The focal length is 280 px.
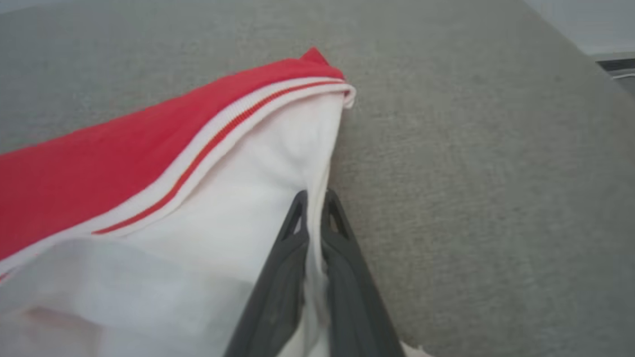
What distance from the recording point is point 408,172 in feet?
0.425

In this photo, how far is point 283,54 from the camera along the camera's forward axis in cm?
17.6

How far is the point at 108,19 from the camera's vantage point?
0.686 feet

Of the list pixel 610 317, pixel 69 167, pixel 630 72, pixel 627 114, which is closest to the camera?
pixel 610 317

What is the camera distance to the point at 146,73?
16.8 centimetres

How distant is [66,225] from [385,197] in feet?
0.459

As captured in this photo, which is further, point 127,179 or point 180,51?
point 180,51

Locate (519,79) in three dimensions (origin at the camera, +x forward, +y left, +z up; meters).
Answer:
(0.166, -0.126, 0.062)

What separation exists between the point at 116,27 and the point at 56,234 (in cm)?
16.2

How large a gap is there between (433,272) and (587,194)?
0.296 feet

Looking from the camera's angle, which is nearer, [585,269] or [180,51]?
[585,269]

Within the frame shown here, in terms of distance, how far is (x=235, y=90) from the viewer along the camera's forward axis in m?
0.142

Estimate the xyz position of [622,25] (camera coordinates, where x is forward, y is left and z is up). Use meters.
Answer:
(0.524, -0.637, 0.321)

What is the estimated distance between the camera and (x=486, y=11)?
0.214 meters

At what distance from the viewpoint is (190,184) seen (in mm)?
123

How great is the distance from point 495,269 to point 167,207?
140mm

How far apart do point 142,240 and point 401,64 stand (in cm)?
16.7

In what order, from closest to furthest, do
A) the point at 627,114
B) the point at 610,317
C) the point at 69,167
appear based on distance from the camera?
the point at 610,317 < the point at 69,167 < the point at 627,114

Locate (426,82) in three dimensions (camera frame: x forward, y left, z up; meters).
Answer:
(0.162, -0.064, 0.057)

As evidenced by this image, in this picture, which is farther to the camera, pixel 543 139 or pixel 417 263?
pixel 543 139

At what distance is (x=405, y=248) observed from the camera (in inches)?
4.37

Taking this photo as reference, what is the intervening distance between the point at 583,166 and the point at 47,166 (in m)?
0.267

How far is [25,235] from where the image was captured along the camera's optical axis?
11.3 centimetres
